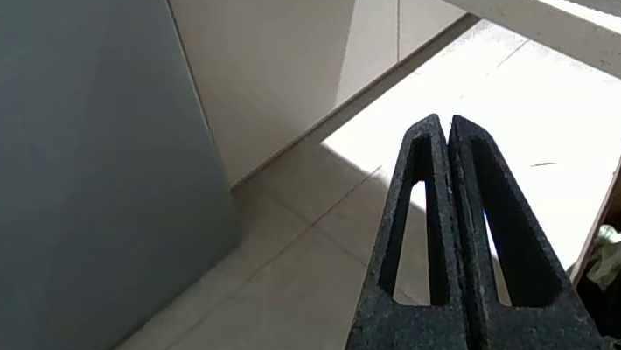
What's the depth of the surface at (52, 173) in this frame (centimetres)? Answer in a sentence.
Along the camera's viewing axis, the surface at (52, 173) is 84.4 centimetres out.
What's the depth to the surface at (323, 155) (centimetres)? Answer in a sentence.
In camera coordinates, the surface at (323, 155) has a depth of 138.2 centimetres.
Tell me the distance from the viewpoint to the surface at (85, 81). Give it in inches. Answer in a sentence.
The z-distance from the camera to the surface at (85, 81) is 31.7 inches.
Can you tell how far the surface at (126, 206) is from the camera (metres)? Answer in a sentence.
From the viewpoint of this photo, the surface at (126, 206) is 0.966 metres away.
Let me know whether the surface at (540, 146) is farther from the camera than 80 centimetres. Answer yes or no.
yes
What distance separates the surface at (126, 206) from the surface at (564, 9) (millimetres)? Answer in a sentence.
The segment joining the surface at (126, 206) and the surface at (564, 9) has a length of 760 millimetres.
